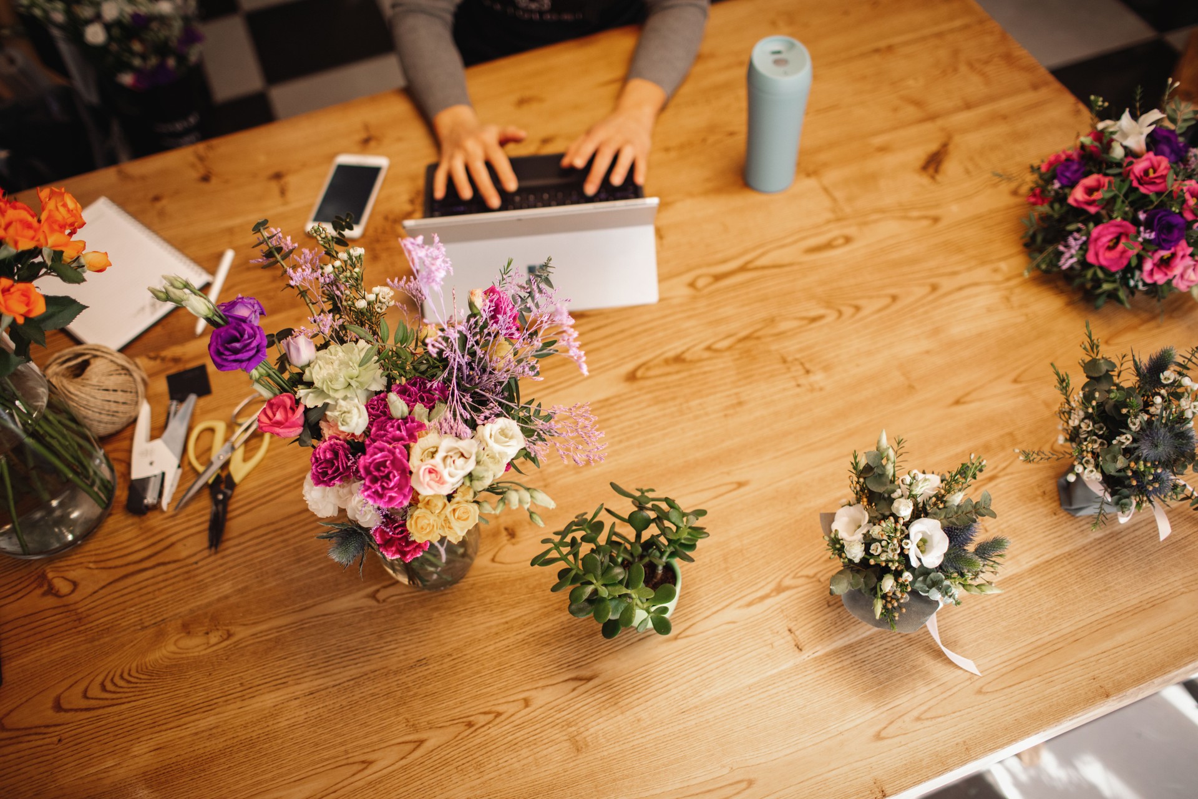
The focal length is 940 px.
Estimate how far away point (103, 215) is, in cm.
122.3
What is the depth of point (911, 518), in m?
0.840
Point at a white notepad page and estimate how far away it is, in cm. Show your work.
Pixel: (123, 277)
Opposite edges: (105, 345), (138, 221)
Apparent size = √((138 - 105)² + (345 - 221)²) = 128 px
Physical size ≈ 15.8 cm
Depth = focal length · physical size / apparent size = 940 · 15.8 / 128 = 116.0 cm
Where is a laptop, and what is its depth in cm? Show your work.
Pixel: (550, 230)
Opposite edges: (404, 221), (656, 247)
Apparent size = √((656 - 404)² + (247 - 221)²) = 253 px
Physical size ≈ 29.4 cm
Depth = focal length · physical size / apparent size = 940 · 29.4 / 253 = 109.2 cm
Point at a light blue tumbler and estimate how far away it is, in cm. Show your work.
Pixel: (775, 110)
Opposite edges: (768, 191), (782, 36)
Apparent size = √((782 - 768)² + (191 - 36)²) = 156 px
Physical size ≈ 17.7 cm
Depth = focal length · physical size / apparent size = 940 · 17.7 / 156 = 106.7 cm
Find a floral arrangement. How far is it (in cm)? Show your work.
Pixel: (403, 392)
Opposite edges: (169, 281), (597, 460)
Apparent size = √((597 - 169)² + (460 - 281)²) = 464 px
Physical size ≈ 37.6 cm
Depth = focal length · physical size / apparent size = 940 · 37.6 / 464 = 76.2 cm
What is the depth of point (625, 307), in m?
1.119
